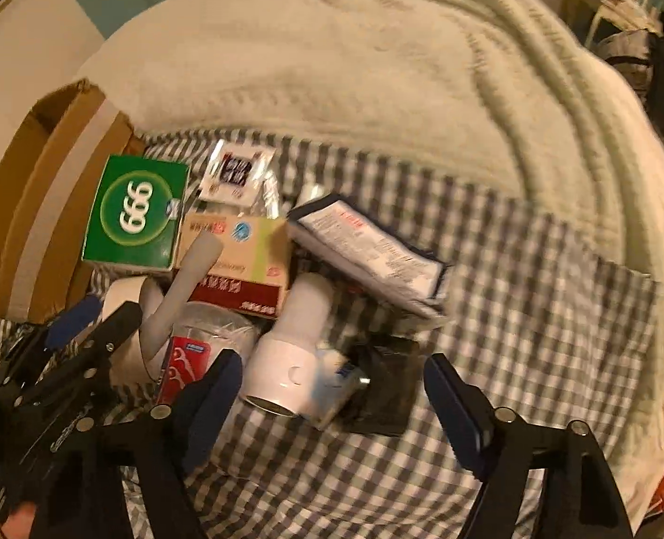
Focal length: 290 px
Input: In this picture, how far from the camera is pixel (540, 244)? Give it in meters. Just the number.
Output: 0.203
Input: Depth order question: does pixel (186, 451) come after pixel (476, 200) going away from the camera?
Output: no
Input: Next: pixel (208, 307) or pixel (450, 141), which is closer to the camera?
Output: pixel (208, 307)
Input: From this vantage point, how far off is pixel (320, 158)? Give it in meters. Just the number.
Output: 0.250
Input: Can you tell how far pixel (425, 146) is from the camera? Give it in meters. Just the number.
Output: 0.239
